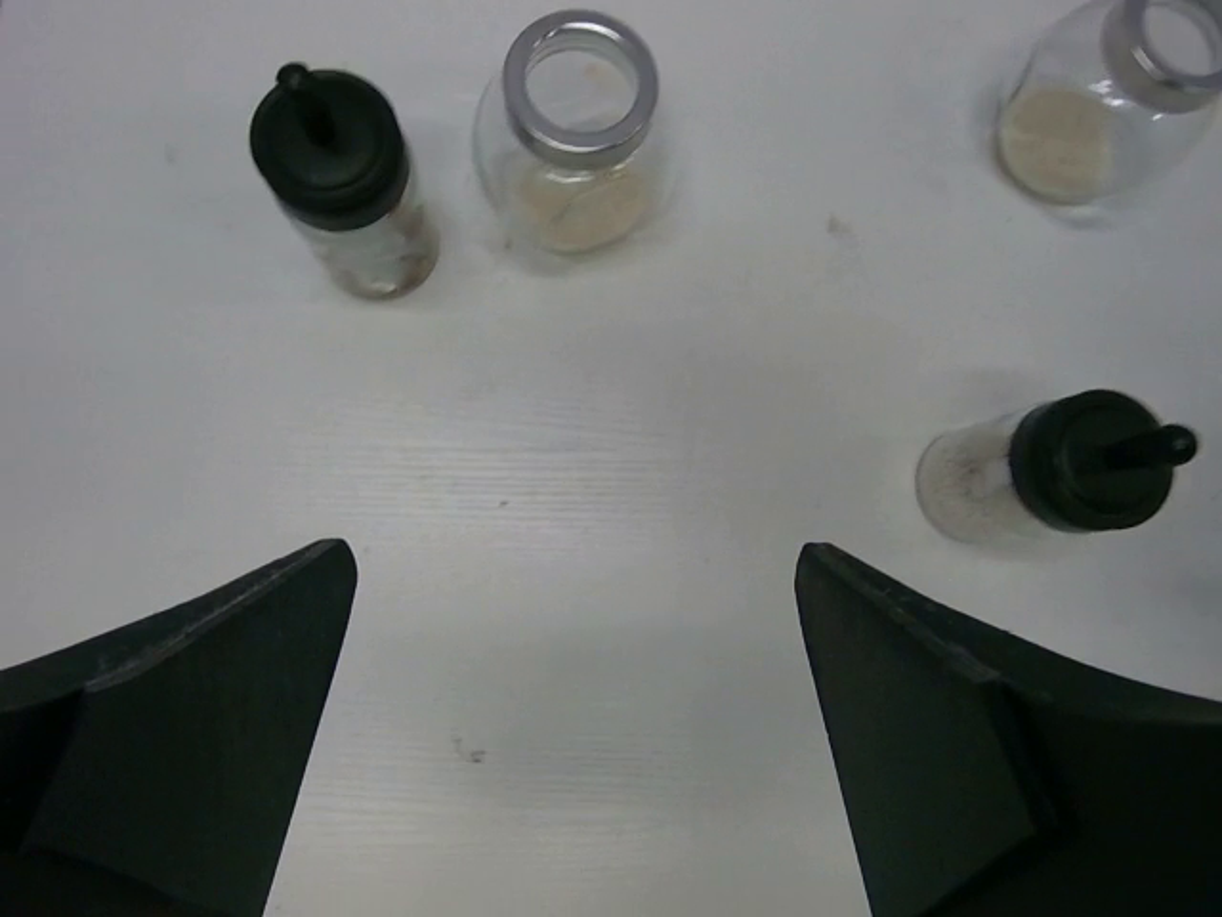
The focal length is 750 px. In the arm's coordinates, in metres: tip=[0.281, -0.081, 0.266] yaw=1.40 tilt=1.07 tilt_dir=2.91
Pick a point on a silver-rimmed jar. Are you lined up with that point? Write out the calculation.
Silver-rimmed jar: pixel (569, 157)
Going straight down, the gripper lands at: (537, 587)
Gap right in the picture: about 0.006 m
Gap up in the picture: about 0.184 m
Picture right, in the arm's axes = (cos(yaw), sin(yaw)) = (cos(1.40), sin(1.40)) = (0.170, 0.985)
Picture up, in the arm's axes = (-sin(yaw), cos(yaw)) = (-0.985, 0.170)
Move = gap right * picture right + gap up * picture up = 0.006 * (0.170, 0.985) + 0.184 * (-0.985, 0.170) = (-0.180, 0.037) m
Target = tip + move = (0.281, -0.081) + (-0.180, 0.037) = (0.101, -0.044) m
Distance to move = sqrt((-0.180)^2 + 0.037^2) = 0.184 m
Lined up (within 0.02 m)? 0.184 >= 0.02, so no
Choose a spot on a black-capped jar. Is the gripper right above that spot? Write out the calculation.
Black-capped jar: pixel (329, 148)
Going straight down, the gripper lands at: (537, 587)
Gap right in the picture: about -0.093 m
Gap up in the picture: about 0.173 m
Picture right, in the arm's axes = (cos(yaw), sin(yaw)) = (cos(1.40), sin(1.40)) = (0.170, 0.985)
Picture up, in the arm's axes = (-sin(yaw), cos(yaw)) = (-0.985, 0.170)
Move = gap right * picture right + gap up * picture up = -0.093 * (0.170, 0.985) + 0.173 * (-0.985, 0.170) = (-0.186, -0.062) m
Target = tip + move = (0.281, -0.081) + (-0.186, -0.062) = (0.095, -0.143) m
Distance to move = sqrt((-0.186)^2 + (-0.062)^2) = 0.196 m
Lined up (within 0.02 m)? 0.196 >= 0.02, so no
